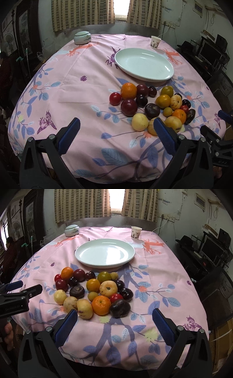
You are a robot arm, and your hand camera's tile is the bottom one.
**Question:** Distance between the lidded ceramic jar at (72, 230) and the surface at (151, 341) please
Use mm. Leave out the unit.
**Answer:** 808

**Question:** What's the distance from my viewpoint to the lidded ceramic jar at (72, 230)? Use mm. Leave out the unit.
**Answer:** 566

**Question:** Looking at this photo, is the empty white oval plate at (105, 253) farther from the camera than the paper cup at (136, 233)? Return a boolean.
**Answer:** false

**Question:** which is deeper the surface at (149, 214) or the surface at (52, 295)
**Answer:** surface at (149, 214)

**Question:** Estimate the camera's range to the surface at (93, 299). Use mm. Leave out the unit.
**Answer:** 203

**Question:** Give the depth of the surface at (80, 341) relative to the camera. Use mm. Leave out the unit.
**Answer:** 137

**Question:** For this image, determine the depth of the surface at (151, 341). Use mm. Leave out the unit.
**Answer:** 147

